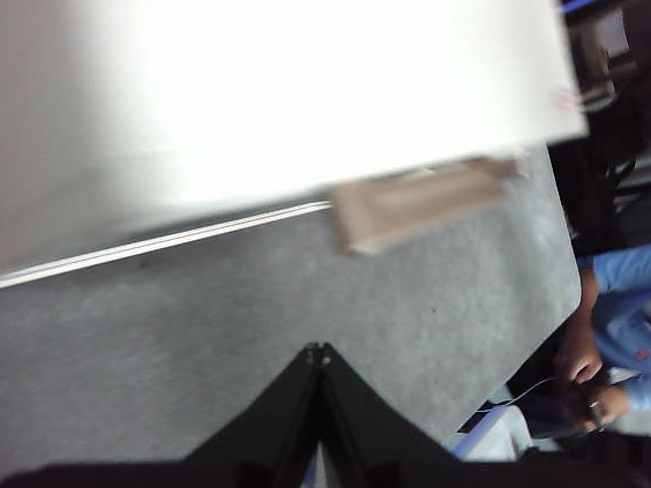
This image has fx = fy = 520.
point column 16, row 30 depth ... 11.9 centimeters
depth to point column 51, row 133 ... 12.0 centimeters
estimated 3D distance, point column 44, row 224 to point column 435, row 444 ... 10.8 centimeters
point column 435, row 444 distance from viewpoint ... 8.3 centimeters
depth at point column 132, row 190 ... 11.4 centimeters
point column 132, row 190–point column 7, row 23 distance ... 5.0 centimeters
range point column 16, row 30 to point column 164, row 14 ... 3.3 centimeters
